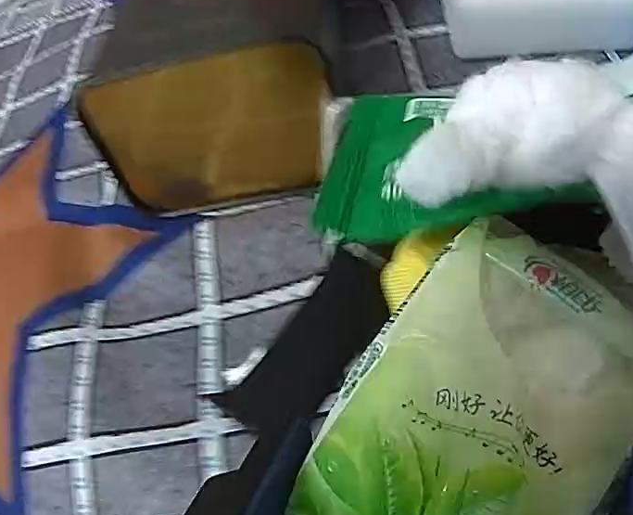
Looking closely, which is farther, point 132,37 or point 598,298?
point 132,37

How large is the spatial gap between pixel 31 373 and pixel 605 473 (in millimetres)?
172

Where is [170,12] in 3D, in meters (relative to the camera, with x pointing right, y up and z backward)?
(-0.050, 0.076, -0.166)

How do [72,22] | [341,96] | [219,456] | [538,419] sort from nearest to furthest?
[538,419], [219,456], [341,96], [72,22]

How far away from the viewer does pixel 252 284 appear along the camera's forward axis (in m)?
0.176

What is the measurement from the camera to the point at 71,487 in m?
0.148

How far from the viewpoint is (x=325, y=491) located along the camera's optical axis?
0.099 metres

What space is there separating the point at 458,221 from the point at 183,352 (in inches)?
3.66

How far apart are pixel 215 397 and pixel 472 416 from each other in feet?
0.246

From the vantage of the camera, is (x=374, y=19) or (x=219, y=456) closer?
(x=219, y=456)

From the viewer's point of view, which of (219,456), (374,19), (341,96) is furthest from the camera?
(374,19)

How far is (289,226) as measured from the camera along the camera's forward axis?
185 mm

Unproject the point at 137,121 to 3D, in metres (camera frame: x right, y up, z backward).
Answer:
(-0.056, 0.041, -0.166)

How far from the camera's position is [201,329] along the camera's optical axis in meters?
0.170

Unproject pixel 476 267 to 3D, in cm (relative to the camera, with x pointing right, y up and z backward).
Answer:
(3.1, -0.2, -10.9)

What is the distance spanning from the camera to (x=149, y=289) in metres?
0.184

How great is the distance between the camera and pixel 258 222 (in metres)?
0.189

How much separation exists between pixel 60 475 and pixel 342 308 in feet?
0.328

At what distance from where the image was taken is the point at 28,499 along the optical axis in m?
0.150

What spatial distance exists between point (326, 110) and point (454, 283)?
0.250ft

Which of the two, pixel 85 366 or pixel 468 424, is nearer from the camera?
pixel 468 424

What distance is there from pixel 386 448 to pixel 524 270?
4.3 cm

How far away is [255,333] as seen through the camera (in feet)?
0.543
